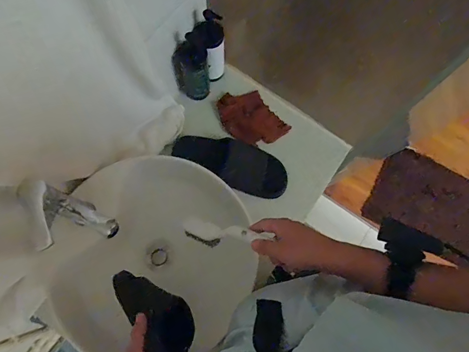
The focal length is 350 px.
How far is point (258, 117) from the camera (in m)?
0.855
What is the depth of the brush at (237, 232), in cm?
59.1
